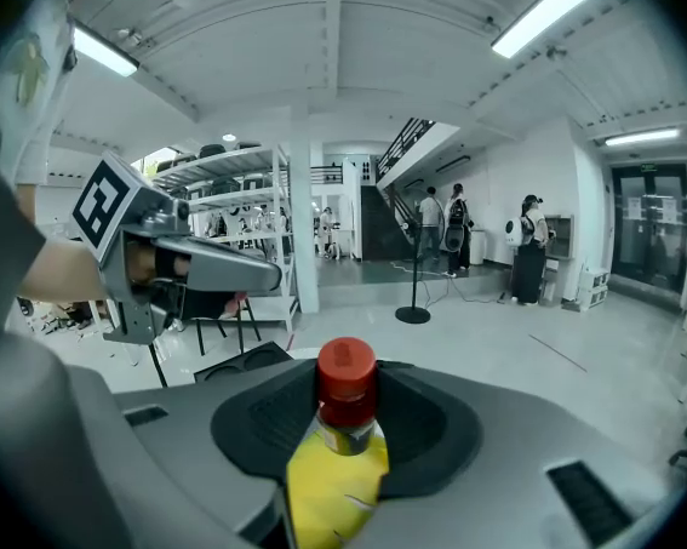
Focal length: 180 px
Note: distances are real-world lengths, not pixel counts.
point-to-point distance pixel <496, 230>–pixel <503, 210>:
48cm
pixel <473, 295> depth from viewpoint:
262cm
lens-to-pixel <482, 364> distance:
121cm
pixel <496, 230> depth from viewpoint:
318cm
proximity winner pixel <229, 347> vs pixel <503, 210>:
pixel <229, 347>
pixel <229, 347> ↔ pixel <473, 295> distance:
345cm
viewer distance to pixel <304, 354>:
50cm
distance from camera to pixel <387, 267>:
361cm
